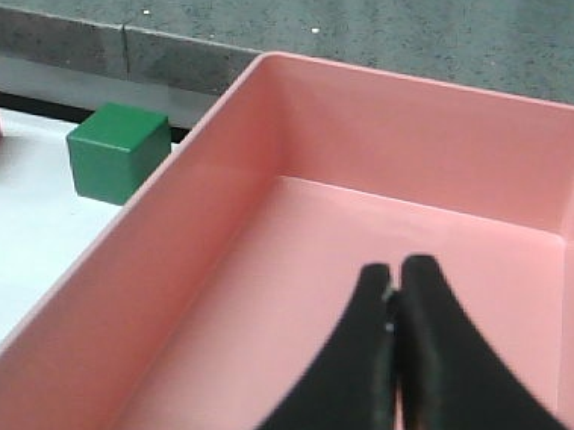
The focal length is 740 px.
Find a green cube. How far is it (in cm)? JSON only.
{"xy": [120, 144], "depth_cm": 49.6}
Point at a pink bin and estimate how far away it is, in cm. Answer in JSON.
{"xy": [323, 168], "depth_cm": 54.4}
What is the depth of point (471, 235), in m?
0.518
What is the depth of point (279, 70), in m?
0.508
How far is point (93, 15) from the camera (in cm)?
54.7
